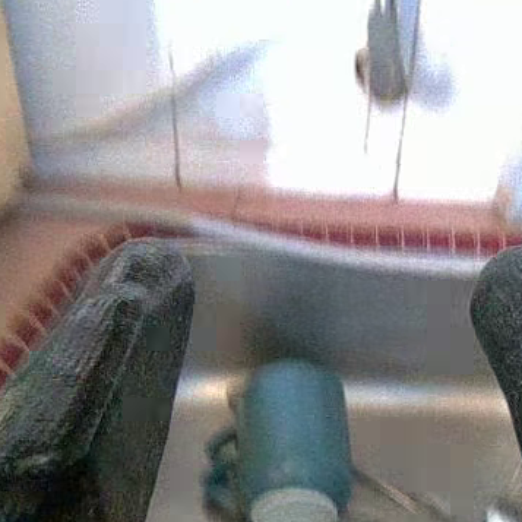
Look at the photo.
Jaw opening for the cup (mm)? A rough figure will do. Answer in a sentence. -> To fit around the cup, the fingers should spread 91 millimeters.
